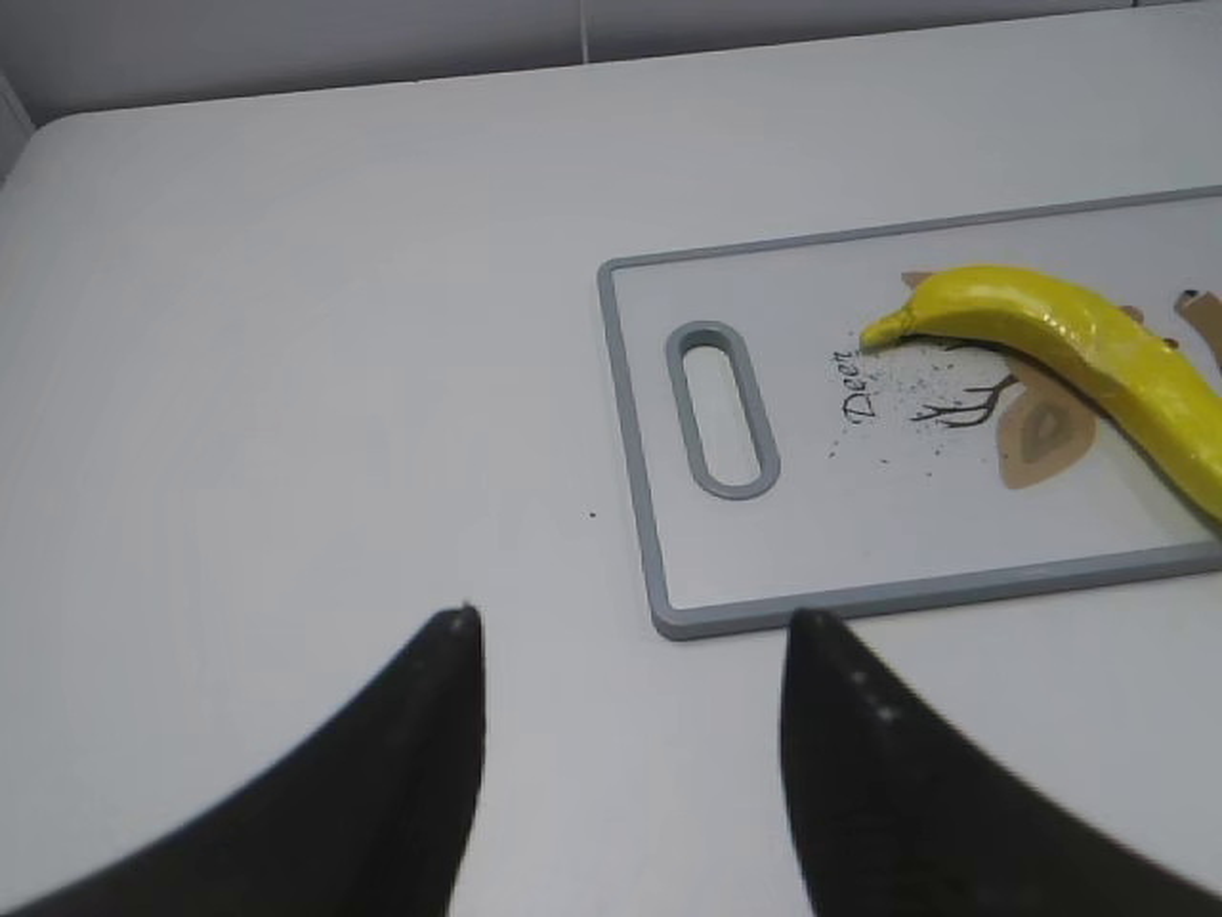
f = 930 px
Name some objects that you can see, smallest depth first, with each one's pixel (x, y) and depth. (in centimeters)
1. yellow banana: [1137, 377], 40.8 cm
2. white cutting board: [909, 478], 41.4 cm

